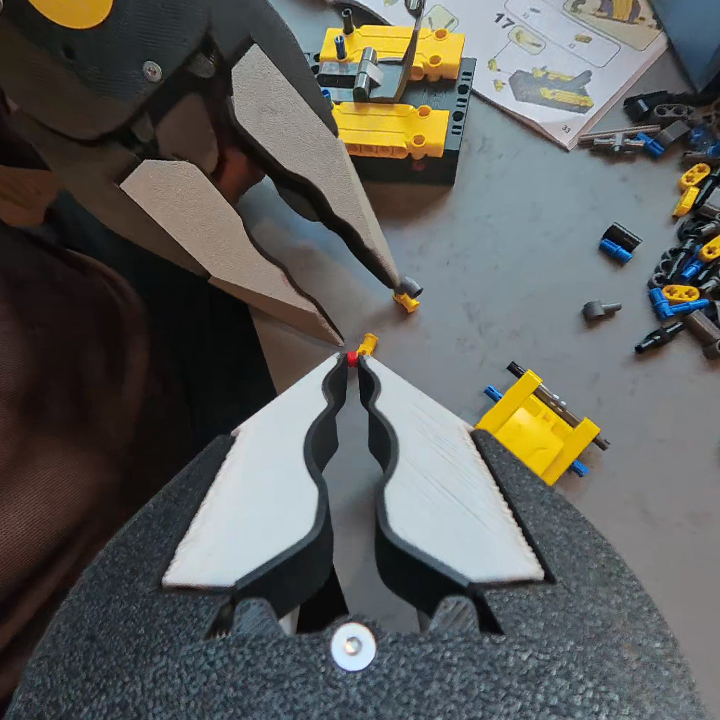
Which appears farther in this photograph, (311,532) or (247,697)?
(311,532)

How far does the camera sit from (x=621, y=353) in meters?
0.19

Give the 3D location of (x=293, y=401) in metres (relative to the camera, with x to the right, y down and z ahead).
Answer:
(-0.019, 0.013, 0.107)

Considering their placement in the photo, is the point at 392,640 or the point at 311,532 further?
the point at 311,532

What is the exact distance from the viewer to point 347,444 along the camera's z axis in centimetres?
19.0

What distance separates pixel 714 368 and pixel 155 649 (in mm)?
237

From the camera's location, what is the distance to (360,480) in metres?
0.18

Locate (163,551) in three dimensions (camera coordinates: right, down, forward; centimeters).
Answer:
(-3.4, 3.4, 6.4)

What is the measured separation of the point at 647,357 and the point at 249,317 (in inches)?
9.90

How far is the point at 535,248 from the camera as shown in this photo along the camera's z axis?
211mm

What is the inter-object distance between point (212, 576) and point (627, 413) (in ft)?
0.63

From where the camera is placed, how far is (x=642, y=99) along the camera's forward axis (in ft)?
0.73

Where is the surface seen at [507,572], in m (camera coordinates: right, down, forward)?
(0.025, 0.036, 0.062)

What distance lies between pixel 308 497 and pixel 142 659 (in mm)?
36

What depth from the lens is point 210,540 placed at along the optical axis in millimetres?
67

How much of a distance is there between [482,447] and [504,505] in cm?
1.8

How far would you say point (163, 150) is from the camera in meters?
0.16

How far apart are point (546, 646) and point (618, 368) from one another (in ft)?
0.56

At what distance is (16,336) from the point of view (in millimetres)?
207

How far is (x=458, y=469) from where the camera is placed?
0.08 metres
